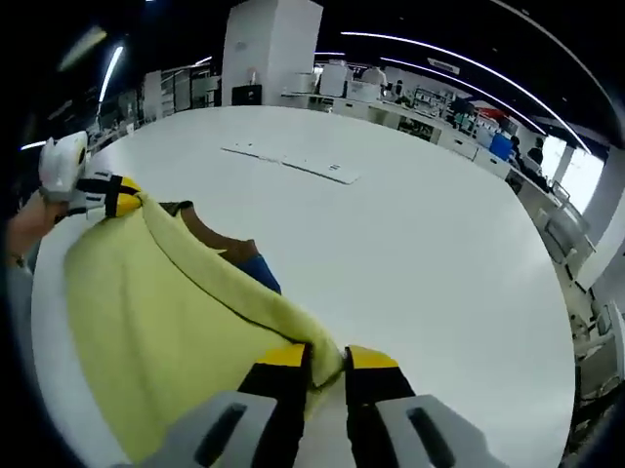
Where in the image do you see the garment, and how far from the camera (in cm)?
[166,312], 11.7 cm

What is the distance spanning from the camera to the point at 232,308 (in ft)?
0.422

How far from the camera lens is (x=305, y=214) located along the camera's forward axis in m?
0.216

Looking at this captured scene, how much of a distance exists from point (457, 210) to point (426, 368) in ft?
0.858

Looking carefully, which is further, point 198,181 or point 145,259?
point 198,181

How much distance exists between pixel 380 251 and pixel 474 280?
0.363 feet

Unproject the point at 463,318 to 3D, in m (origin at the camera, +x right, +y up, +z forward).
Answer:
(0.122, -0.059, 0.142)

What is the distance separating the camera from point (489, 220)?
0.273 meters

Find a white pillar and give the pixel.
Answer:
(269, 44)

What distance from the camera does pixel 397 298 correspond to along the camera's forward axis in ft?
0.502

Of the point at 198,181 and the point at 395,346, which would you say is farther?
the point at 198,181

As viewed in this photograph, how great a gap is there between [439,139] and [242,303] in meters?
2.139

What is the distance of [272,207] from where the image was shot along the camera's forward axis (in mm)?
222

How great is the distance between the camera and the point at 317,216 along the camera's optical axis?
0.216 m

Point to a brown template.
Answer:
(217, 238)

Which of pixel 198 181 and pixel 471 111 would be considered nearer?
pixel 198 181

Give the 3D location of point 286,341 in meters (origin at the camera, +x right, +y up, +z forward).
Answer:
(-0.022, -0.056, 0.117)

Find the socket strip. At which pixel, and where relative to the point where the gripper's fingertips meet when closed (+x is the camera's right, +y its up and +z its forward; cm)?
[291, 164], offset (-6.1, 19.2, 17.7)

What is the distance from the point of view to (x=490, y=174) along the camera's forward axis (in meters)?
0.557

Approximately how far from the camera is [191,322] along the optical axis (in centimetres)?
11.6

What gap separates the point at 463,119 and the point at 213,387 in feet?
20.391
